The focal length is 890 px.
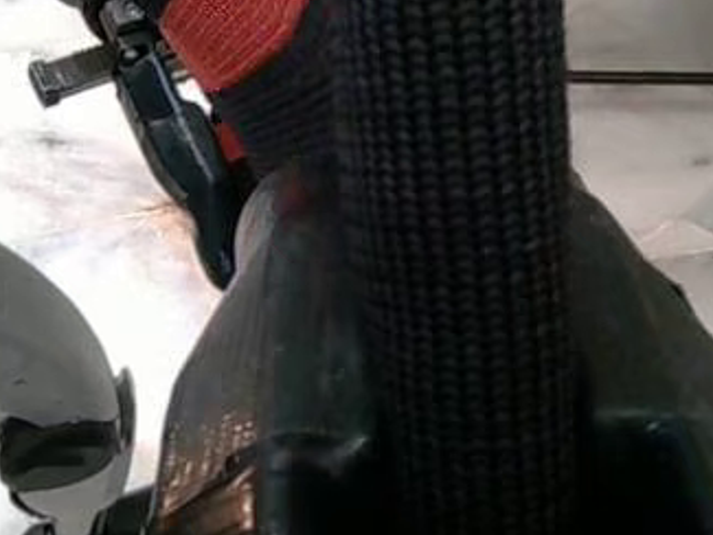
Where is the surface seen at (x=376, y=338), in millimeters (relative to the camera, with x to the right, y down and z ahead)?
(1, 5, 62)

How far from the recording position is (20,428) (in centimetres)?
54.2

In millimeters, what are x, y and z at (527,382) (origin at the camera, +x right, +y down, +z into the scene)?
(11, 8, 59)

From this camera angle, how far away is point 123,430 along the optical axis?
620 mm

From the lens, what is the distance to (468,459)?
5.9cm

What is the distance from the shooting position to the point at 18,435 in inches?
21.42

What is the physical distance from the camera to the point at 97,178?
1123 millimetres

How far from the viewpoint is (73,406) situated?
1.748 ft

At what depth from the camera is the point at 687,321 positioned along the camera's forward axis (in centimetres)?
7.5

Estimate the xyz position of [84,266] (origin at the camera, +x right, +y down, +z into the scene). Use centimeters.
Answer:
(-32.2, -0.2, 105.4)

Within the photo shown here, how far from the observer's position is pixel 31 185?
3.648ft

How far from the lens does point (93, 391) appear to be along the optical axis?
1.772ft
